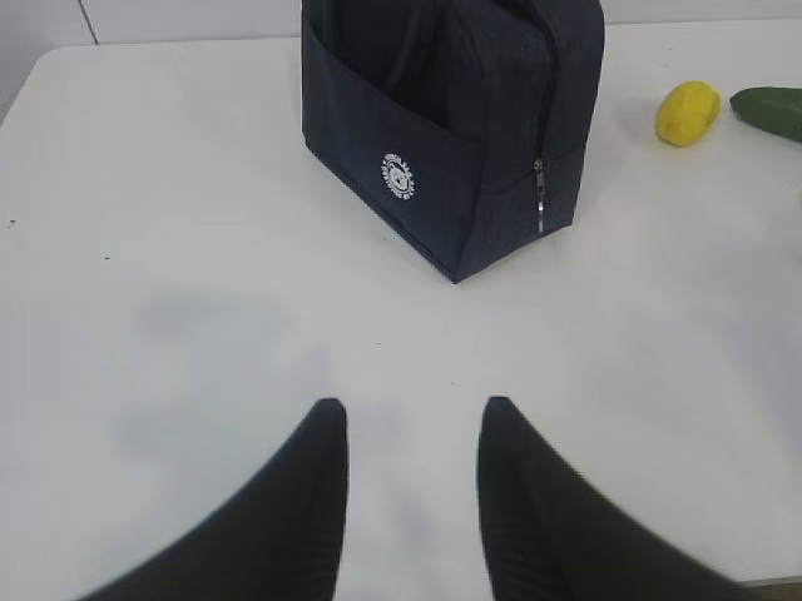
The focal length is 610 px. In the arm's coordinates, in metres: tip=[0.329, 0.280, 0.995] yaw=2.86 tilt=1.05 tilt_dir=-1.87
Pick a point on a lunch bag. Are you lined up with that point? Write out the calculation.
Lunch bag: at (453, 112)
Spot straight below the gripper: below the picture
Offset right in the picture: about 0.028 m
Offset up in the picture: about 0.248 m
Picture right, in the arm's axes = (cos(yaw), sin(yaw)) = (cos(2.86), sin(2.86)) = (-0.961, 0.278)
Picture up, in the arm's axes = (-sin(yaw), cos(yaw)) = (-0.278, -0.961)
Move = offset right * picture right + offset up * picture up = 0.028 * (-0.961, 0.278) + 0.248 * (-0.278, -0.961) = (-0.096, -0.231) m
Target = tip + move = (0.329, 0.280) + (-0.096, -0.231) = (0.233, 0.049) m
Distance to move = sqrt((-0.096)^2 + (-0.231)^2) = 0.250 m
Lined up (within 0.02 m)? 0.250 >= 0.02, so no
